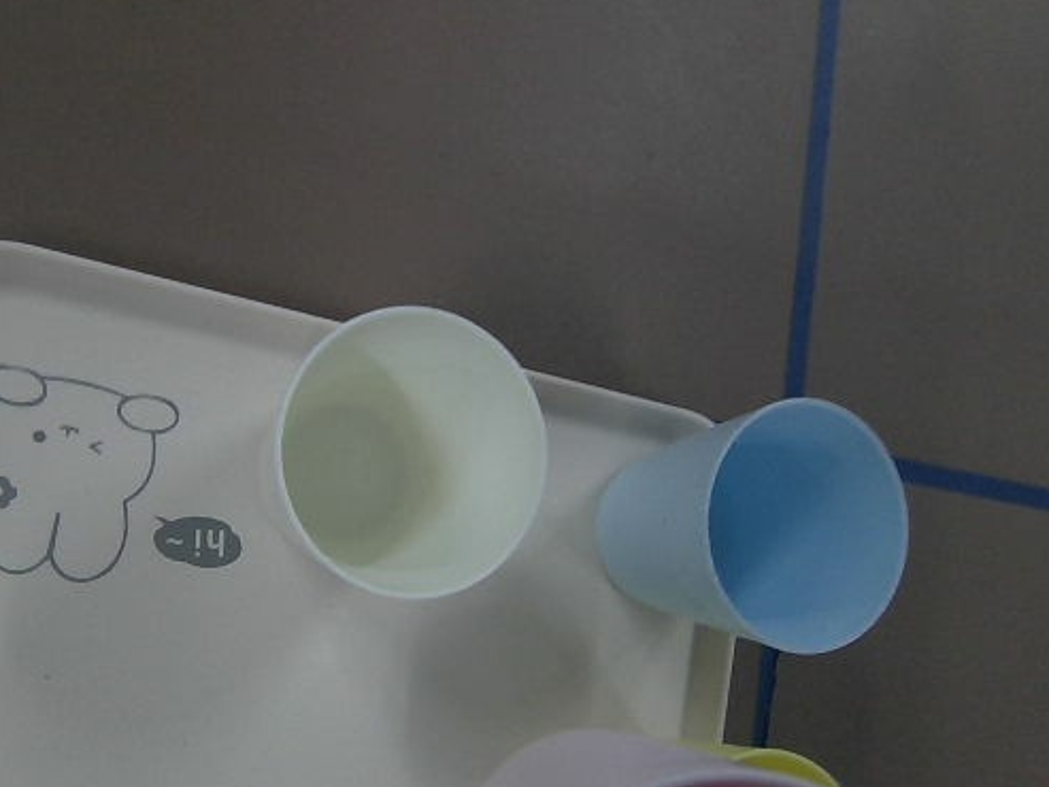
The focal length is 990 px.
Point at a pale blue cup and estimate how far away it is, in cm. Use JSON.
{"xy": [760, 526], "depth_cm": 36.0}
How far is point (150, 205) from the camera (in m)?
0.328
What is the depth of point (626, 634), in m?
0.366
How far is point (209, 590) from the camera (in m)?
0.323
